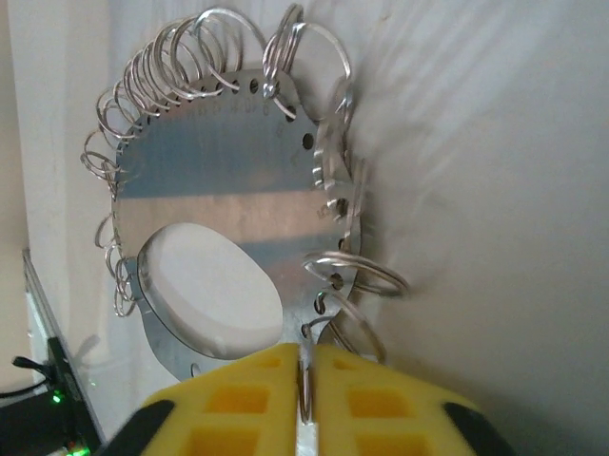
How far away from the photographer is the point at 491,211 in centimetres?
6.8

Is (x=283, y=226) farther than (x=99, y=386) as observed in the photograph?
No

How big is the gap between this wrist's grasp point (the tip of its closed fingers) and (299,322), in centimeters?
1.5

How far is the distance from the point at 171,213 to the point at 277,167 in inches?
2.83

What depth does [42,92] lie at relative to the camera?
0.342 metres

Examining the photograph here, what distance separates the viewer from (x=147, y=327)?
0.191 m

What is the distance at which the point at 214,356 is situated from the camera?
0.150 metres

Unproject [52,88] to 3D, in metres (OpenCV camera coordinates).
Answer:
(-0.209, -0.116, 0.309)

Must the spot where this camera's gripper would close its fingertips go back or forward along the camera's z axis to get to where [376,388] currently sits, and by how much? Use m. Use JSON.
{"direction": "back", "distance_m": 0.023}

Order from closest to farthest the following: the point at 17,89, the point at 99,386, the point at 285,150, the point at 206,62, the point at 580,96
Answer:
the point at 580,96
the point at 285,150
the point at 206,62
the point at 99,386
the point at 17,89

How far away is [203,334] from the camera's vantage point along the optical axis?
157mm

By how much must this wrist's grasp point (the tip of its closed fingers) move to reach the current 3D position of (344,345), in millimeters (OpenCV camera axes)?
(10, -3, 4)

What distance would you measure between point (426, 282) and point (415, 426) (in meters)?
0.030

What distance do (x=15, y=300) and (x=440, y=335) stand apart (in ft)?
2.417

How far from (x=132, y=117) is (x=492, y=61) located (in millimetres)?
169

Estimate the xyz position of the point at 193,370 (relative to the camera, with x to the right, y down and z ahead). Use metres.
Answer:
(-0.047, 0.062, 0.161)

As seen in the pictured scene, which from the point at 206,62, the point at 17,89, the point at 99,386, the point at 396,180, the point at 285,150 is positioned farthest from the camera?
the point at 17,89

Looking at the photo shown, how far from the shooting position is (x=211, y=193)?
13.4 cm

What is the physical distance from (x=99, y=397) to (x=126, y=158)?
0.240 m

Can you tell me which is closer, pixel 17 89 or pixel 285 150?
pixel 285 150

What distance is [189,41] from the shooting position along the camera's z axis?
13.7 centimetres

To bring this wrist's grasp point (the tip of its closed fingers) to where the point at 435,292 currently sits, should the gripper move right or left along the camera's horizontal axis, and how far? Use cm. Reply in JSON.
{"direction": "right", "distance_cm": 2.6}

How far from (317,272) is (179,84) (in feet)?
0.306

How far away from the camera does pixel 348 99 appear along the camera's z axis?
8.7 cm

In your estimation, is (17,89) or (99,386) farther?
(17,89)

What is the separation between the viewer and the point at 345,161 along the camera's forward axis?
0.090 meters

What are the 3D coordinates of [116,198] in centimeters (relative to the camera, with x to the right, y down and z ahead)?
(-10.1, -1.6, 20.3)
